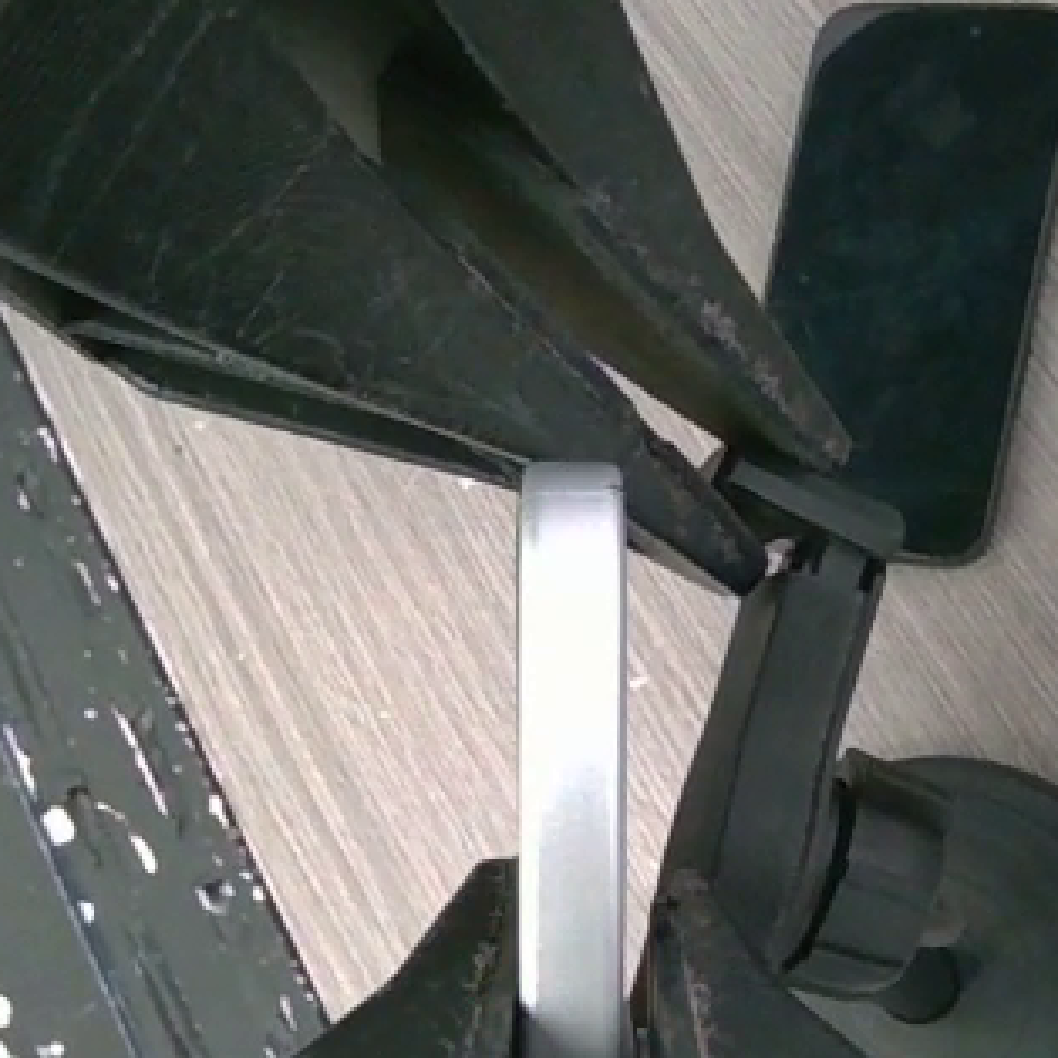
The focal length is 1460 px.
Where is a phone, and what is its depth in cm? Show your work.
Location: (938, 79)
Edge pixels: (775, 242), (1036, 294)
Apparent size = √((1036 - 775)² + (294 - 242)²) = 266 px
True size ≈ 7.1 cm
Depth = focal length · true size / apparent size = 1460 · 7.1 / 266 = 39.0 cm
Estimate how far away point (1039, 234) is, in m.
0.368
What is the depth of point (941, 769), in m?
0.361
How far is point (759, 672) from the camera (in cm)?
16.1
